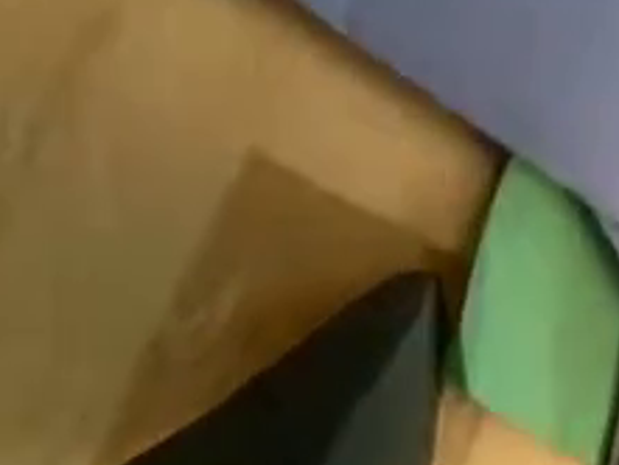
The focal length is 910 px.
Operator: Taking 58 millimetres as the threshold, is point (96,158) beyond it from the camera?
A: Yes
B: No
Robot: A
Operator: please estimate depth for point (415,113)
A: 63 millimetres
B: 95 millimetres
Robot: B
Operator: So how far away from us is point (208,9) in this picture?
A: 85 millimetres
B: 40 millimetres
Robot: A
